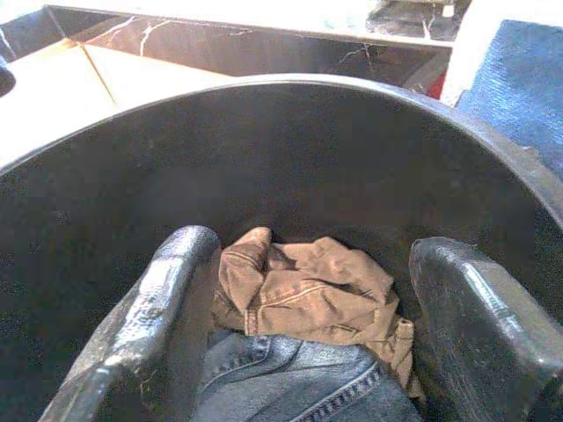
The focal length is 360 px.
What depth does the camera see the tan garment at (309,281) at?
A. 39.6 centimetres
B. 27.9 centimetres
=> B.
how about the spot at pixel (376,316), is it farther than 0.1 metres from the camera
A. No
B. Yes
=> B.
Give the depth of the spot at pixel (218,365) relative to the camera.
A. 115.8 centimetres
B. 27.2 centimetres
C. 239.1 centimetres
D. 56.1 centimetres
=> B.
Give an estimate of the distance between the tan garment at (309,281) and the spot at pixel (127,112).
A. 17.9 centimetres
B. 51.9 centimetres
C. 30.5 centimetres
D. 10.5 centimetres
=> A.
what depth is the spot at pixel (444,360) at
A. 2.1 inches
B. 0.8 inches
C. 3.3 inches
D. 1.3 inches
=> C.
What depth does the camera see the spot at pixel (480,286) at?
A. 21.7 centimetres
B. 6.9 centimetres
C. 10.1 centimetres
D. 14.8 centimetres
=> B.
